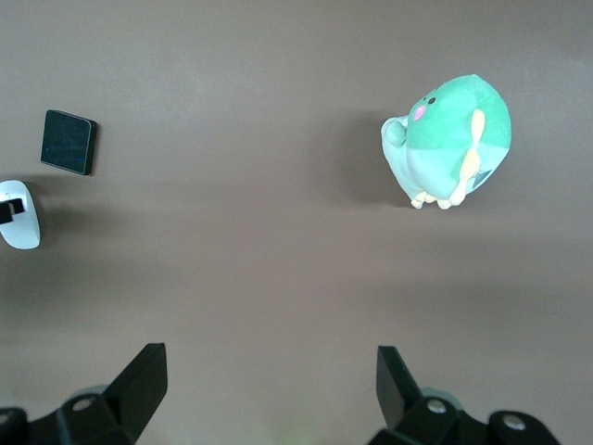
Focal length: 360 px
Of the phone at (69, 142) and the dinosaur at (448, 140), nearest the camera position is the dinosaur.
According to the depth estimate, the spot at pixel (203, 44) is 51 cm from the camera.
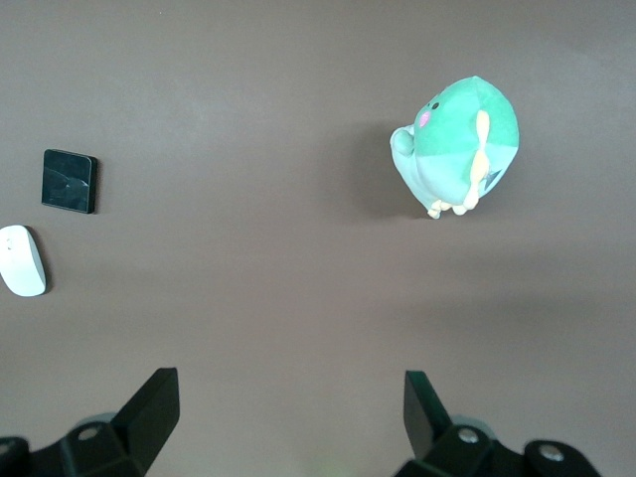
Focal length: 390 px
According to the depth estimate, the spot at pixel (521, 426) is 60 cm from the camera.
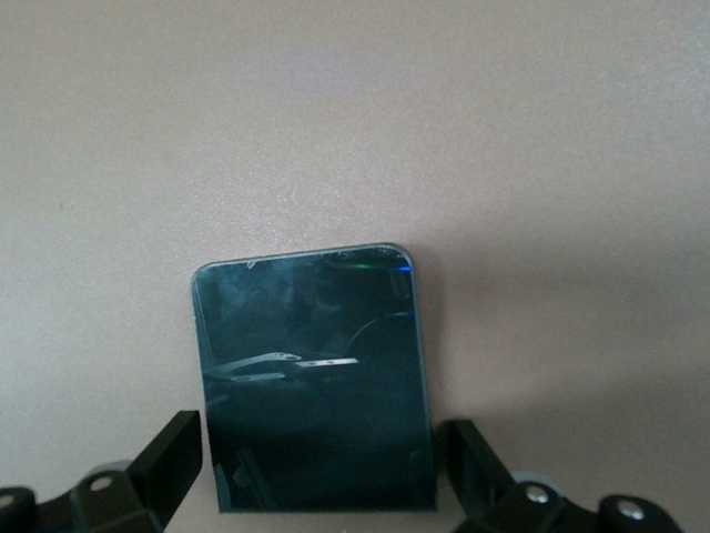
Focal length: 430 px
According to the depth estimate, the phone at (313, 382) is 13 cm from the camera.
